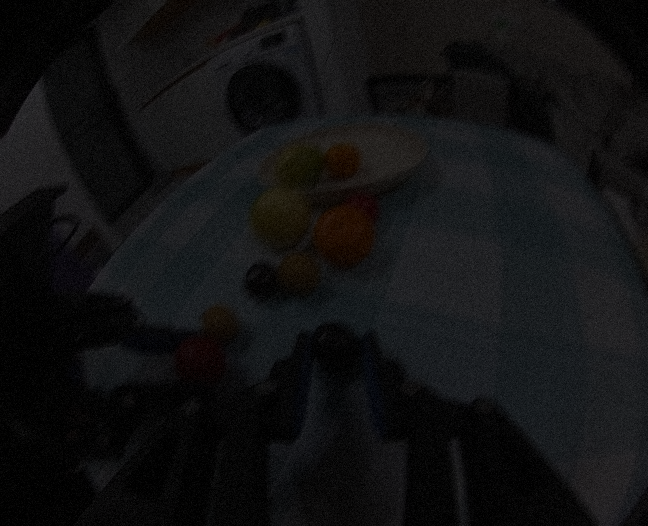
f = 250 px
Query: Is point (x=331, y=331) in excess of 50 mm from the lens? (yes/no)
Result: yes
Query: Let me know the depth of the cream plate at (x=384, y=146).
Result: 286 mm from the camera.
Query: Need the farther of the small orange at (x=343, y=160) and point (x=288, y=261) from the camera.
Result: It's the small orange at (x=343, y=160).
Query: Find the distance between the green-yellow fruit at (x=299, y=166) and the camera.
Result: 215 mm.
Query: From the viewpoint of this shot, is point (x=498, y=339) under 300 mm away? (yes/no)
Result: yes
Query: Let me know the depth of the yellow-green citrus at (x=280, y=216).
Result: Maybe 169 mm.
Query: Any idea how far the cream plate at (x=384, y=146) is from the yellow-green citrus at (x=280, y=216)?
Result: 203 mm
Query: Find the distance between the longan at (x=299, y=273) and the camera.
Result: Somewhere near 150 mm.
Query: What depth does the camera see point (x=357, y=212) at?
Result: 159 mm or so.
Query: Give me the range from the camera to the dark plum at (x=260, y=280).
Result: It's about 158 mm away.
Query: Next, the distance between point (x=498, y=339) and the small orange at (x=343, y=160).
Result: They're about 211 mm apart.
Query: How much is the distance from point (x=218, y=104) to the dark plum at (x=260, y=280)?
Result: 1665 mm
